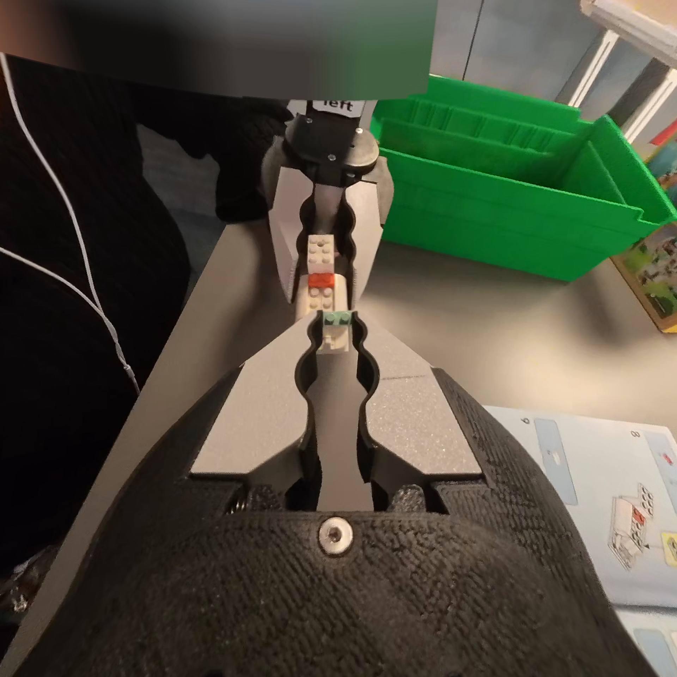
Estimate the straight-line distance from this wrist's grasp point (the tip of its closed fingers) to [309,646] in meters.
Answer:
0.127

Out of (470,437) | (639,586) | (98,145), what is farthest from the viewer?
(98,145)

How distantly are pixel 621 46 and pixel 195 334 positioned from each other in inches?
121.25

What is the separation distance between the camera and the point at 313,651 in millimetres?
38

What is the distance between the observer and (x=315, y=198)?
229mm

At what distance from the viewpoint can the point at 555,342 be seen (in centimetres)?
29.6

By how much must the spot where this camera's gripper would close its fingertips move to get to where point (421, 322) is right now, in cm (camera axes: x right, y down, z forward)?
(8.5, -0.3, 13.6)

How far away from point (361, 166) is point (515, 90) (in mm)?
3001

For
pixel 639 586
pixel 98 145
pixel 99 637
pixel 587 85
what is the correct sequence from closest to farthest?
pixel 99 637 → pixel 639 586 → pixel 98 145 → pixel 587 85

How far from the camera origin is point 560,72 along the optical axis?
2.080 m

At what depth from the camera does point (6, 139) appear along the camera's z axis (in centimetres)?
15.8

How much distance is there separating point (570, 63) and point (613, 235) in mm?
2917

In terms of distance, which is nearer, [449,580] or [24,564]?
[449,580]

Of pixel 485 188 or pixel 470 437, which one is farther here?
pixel 485 188

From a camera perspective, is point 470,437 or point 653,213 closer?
point 470,437

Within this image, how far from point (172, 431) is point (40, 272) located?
18.8 centimetres

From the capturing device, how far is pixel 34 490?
0.678ft

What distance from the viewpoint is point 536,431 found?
8.34 inches

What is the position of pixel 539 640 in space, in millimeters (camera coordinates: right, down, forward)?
(28, 42, 39)

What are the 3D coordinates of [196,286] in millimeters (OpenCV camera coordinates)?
(-138, -50, 276)

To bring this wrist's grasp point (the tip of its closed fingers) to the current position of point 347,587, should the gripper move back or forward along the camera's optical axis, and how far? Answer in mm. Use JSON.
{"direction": "back", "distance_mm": 109}

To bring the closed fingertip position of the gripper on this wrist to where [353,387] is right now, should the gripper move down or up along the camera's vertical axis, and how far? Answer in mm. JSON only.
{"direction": "down", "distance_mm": 56}

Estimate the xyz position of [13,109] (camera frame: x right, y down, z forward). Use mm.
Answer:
(-178, -125, 155)

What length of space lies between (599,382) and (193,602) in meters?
0.363

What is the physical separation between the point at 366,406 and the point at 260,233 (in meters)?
0.296

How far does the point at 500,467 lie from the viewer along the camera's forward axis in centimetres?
6.5

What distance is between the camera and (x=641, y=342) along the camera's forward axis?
311mm
